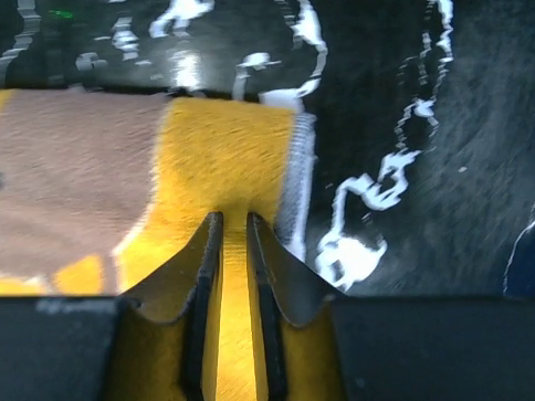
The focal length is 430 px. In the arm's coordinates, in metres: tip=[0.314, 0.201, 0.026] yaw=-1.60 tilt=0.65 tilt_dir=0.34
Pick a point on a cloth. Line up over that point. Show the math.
Cloth: pixel (19, 191)
Where the gripper would land: (233, 224)
Offset right in the picture ~ -0.081 m
Offset up in the picture ~ 0.008 m
Picture right, in the arm's axes = (cos(yaw), sin(yaw)) = (cos(-1.60), sin(-1.60)) = (-0.029, -1.000)
Picture up, in the arm's axes = (-sin(yaw), cos(yaw)) = (1.000, -0.029)
Move = offset right * picture right + offset up * picture up = -0.081 * (-0.029, -1.000) + 0.008 * (1.000, -0.029) = (0.010, 0.081) m
New position = tip + move = (0.314, 0.201) + (0.010, 0.081) = (0.324, 0.282) m
Length of the move = sqrt(0.010**2 + 0.081**2) = 0.082 m
Lined up already (within 0.02 m)? 0.082 >= 0.02, so no
